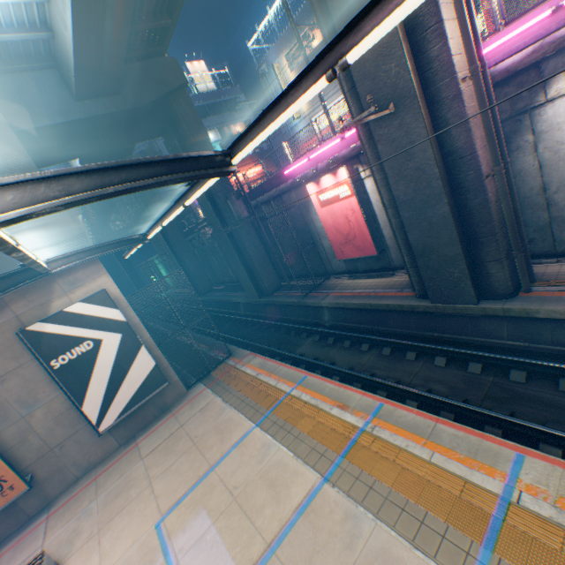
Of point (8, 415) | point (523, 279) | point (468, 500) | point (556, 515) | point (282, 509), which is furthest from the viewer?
point (8, 415)

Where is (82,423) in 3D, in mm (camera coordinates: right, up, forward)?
(-7266, -5117, 10266)

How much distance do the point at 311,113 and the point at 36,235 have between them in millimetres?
26726

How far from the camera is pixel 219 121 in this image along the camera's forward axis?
124 feet

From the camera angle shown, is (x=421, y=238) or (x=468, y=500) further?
(x=421, y=238)

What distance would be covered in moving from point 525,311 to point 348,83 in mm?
8642

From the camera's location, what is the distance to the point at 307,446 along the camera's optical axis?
7086 mm

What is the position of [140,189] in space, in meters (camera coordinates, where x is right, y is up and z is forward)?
(-1.85, 1.22, 3.69)

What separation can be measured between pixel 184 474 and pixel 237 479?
197cm

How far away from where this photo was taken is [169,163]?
385 cm

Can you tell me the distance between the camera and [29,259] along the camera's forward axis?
5.67 meters

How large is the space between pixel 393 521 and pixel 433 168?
27.3 feet

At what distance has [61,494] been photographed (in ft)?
32.1

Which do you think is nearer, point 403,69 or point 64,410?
point 403,69

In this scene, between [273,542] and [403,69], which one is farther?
[403,69]

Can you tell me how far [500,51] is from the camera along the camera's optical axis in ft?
26.4

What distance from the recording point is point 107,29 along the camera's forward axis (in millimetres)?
10539

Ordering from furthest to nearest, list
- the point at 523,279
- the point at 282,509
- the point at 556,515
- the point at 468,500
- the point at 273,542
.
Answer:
1. the point at 523,279
2. the point at 282,509
3. the point at 273,542
4. the point at 468,500
5. the point at 556,515

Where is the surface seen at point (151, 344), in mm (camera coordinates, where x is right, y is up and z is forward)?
(-5409, -2568, 11656)

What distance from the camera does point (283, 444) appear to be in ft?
24.5

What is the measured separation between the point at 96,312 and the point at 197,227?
69.3 feet

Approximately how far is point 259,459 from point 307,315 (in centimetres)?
970

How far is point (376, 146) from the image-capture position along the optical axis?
8.83 meters
